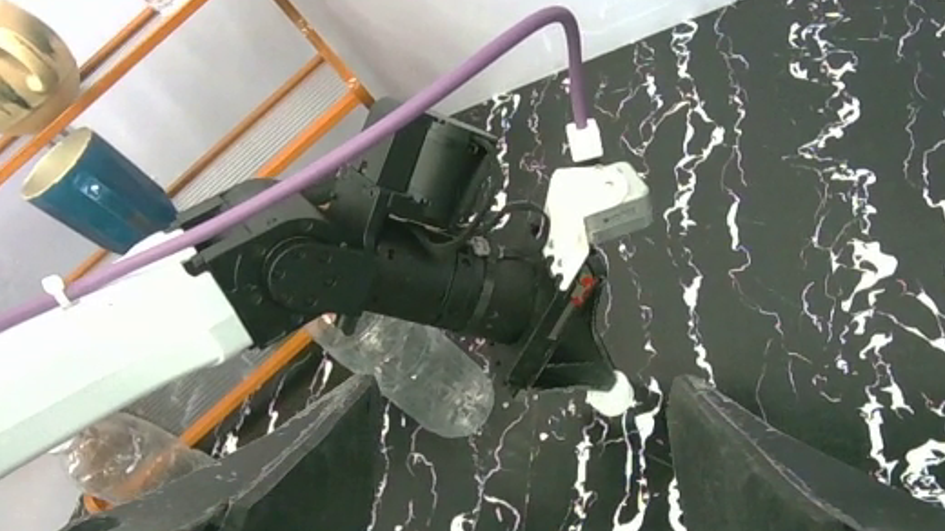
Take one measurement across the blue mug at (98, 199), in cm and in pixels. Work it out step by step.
Real span: about 7.6 cm
Opposite edges: (74, 229), (129, 162)
Span in the image = sqrt((129 - 74)^2 + (229 - 162)^2) = 87 px
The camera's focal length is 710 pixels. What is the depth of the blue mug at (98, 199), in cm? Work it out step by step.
Depth = focal length * real span / span in the image = 710 * 7.6 / 87 = 62.0 cm
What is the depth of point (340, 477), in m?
0.119
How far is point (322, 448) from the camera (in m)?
0.109
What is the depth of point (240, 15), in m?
0.770
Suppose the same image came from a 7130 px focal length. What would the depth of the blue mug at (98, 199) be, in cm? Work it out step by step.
Depth = focal length * real span / span in the image = 7130 * 7.6 / 87 = 622.9 cm
